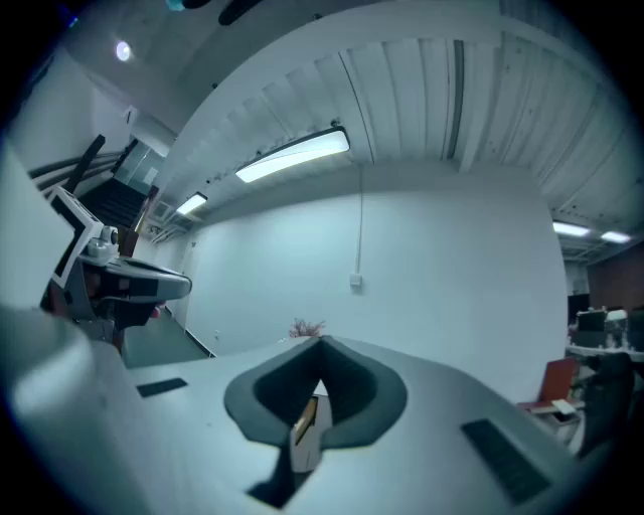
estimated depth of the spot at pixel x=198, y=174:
176 centimeters
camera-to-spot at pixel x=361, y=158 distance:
144 centimeters
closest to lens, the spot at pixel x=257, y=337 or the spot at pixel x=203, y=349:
the spot at pixel x=257, y=337
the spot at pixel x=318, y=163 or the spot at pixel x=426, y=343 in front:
the spot at pixel x=426, y=343
